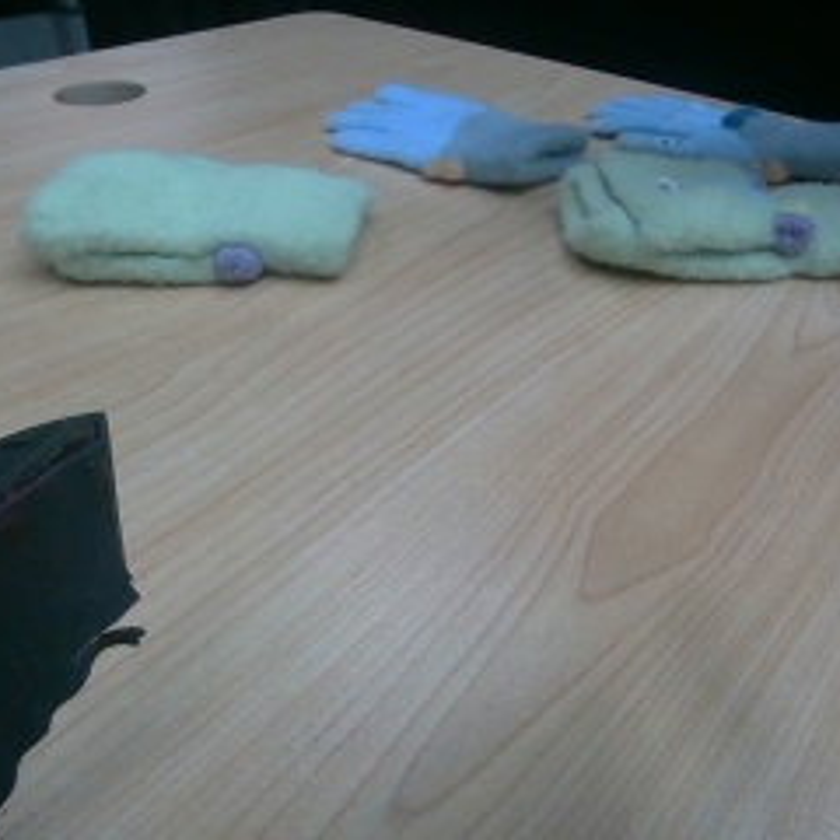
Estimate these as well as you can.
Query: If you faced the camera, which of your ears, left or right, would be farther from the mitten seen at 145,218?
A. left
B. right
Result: A.
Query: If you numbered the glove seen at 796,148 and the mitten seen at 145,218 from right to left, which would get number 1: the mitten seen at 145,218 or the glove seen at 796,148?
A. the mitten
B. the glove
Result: B.
